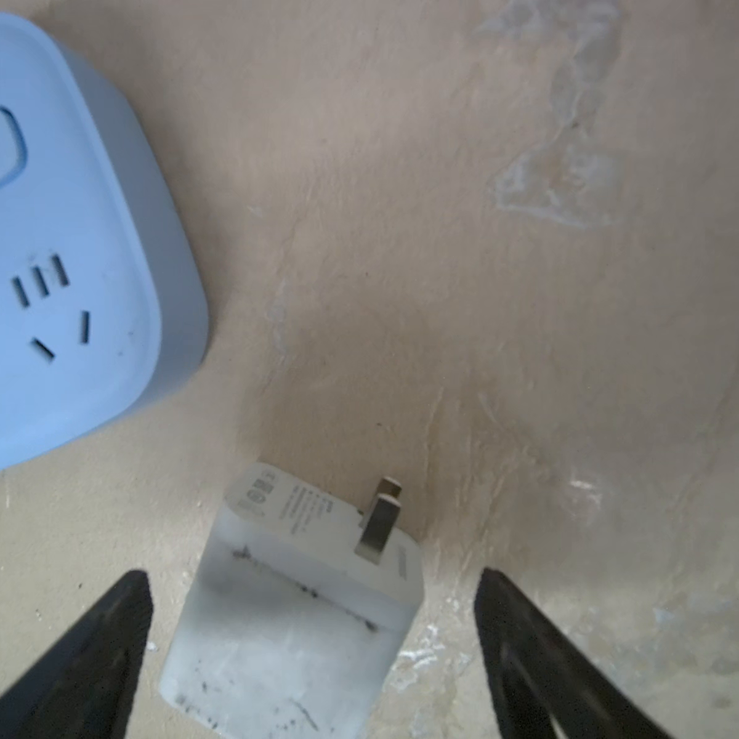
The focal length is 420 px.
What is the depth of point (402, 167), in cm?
11.0
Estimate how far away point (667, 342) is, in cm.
10.5
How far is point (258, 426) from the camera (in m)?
0.125
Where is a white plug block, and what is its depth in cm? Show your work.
Pixel: (298, 617)
Opposite edges: (195, 577), (390, 667)
Apparent size = sqrt((390 - 195)**2 + (667 - 577)**2) = 215 px
True size ~ 5.0 cm
Depth = focal length * true size / apparent size = 420 * 5.0 / 215 = 9.8 cm
